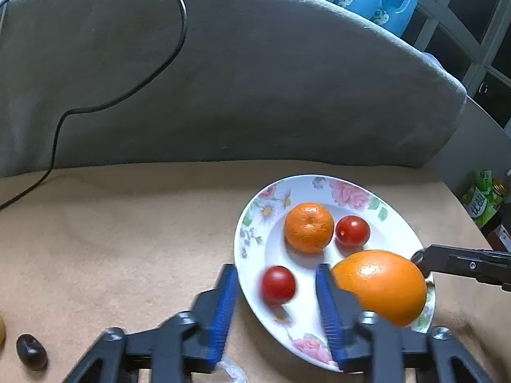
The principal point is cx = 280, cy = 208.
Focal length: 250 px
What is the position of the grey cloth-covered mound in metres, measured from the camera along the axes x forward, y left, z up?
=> (0.207, 0.001, 0.122)
